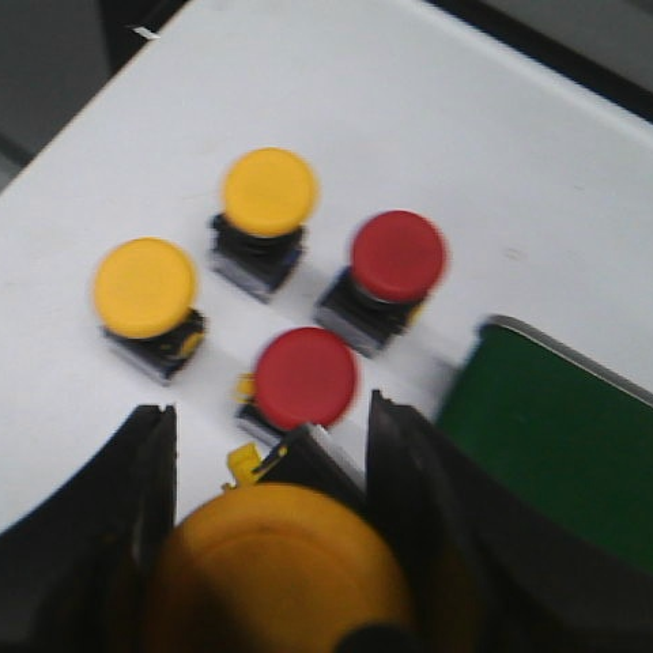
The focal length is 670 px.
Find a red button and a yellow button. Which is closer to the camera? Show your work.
Red button: pixel (306, 367), depth ~ 23.1 cm
Yellow button: pixel (271, 187), depth ~ 25.5 cm
Comparison: 23.1 < 25.5
Closer to the camera: red button
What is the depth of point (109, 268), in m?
0.24
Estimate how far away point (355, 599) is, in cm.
9.0
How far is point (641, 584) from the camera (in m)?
0.07
